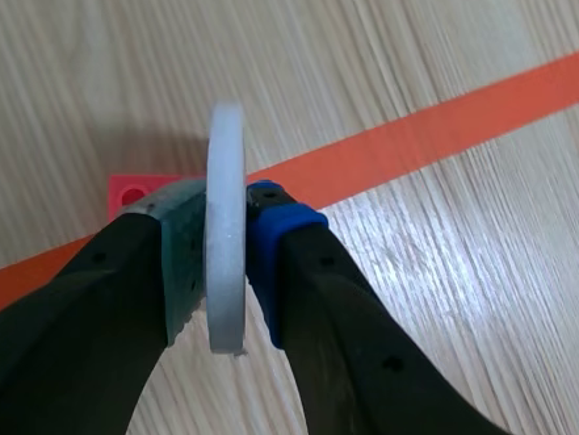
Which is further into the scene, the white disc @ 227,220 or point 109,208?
point 109,208
